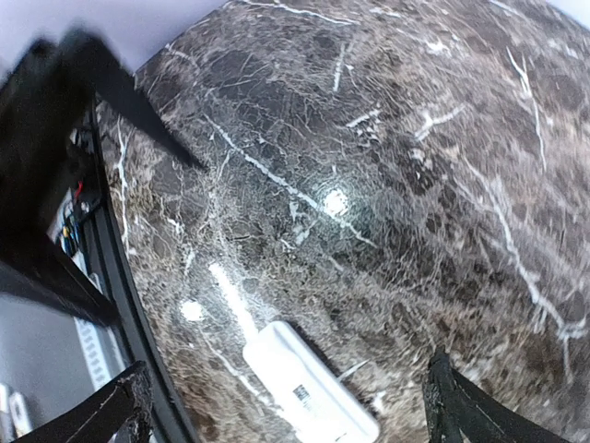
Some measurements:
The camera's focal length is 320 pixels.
For this image, determine the depth of pixel [299, 55]. Answer in m. Format: JSON
Answer:
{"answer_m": 0.375}
How far does pixel [415, 372] lie from the point of view of this shot? Answer in m. Format: JSON
Answer:
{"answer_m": 0.218}
Estimate the camera's range to pixel [44, 81]. Answer in m. Format: JSON
Answer:
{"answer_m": 0.095}
What's the distance from my viewpoint to pixel [144, 254]? Answer in m. Format: JSON
Answer:
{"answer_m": 0.348}
I'd like the distance from the camera to pixel [248, 230]. Answer in m. Format: JSON
Answer:
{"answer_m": 0.312}
Which of these two is further from the camera: pixel [159, 42], pixel [186, 285]? Format: JSON
Answer:
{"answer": "pixel [159, 42]"}
In the actual world, pixel [159, 42] is how far from pixel [144, 254]? Answer in m. Format: JSON
Answer:
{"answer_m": 0.440}
